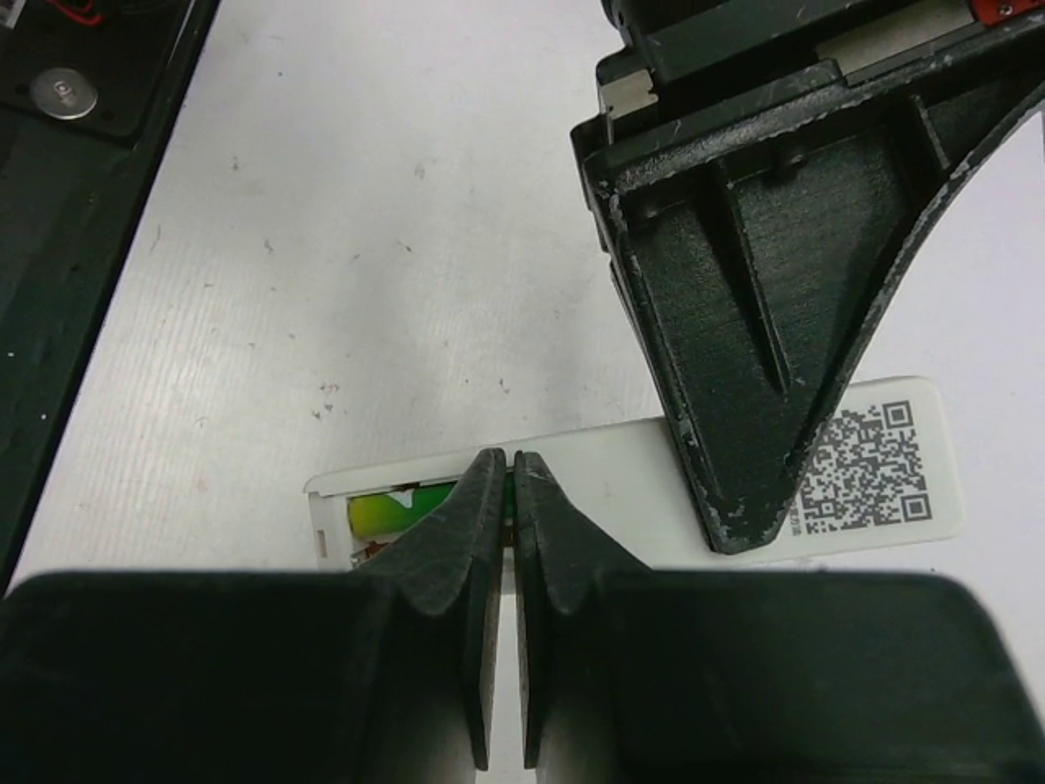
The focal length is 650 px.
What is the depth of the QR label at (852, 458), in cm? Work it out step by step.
Real span ~ 2.5 cm
Endpoints: (846, 409), (862, 527)
Apparent span = sqrt((862 - 846)**2 + (527 - 409)**2) = 119 px
Distance from the camera = focal length * real span / apparent span = 650 * 2.5 / 119 = 13.7 cm
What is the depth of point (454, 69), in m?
0.425
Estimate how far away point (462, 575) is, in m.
0.080
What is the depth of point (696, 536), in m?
0.140
